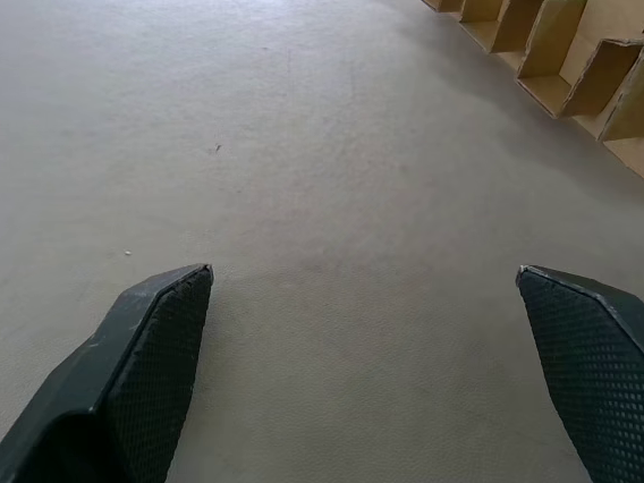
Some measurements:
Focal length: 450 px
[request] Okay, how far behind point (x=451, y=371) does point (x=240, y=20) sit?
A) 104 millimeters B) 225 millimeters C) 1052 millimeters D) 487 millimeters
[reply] A) 104 millimeters
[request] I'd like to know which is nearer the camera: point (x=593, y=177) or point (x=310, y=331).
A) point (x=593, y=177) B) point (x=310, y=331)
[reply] B) point (x=310, y=331)
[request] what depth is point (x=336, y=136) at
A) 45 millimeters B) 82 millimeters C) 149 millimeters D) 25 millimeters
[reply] C) 149 millimeters
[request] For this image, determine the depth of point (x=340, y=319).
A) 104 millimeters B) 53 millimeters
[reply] A) 104 millimeters
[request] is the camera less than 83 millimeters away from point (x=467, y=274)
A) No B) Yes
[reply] A) No
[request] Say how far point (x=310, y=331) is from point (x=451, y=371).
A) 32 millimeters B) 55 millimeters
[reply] A) 32 millimeters
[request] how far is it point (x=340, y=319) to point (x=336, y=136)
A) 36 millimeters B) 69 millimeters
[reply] B) 69 millimeters
